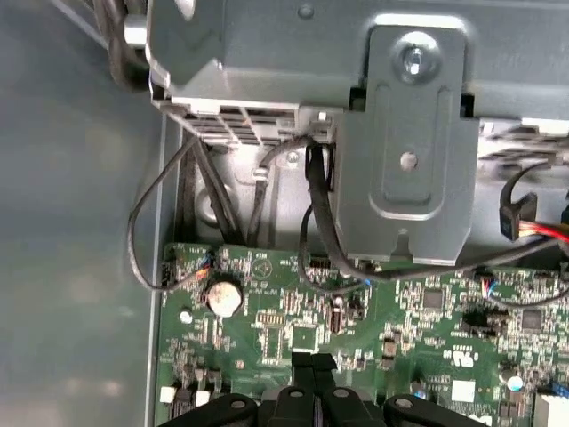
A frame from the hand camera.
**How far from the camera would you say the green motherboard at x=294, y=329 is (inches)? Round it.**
About 8 inches.

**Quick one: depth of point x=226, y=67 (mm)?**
It's 128 millimetres away.

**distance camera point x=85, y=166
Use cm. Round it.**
14 centimetres or so.

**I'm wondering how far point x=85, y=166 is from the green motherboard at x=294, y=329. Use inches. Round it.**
About 6 inches.

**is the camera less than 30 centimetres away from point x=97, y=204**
Yes

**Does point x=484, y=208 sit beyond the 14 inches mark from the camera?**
No

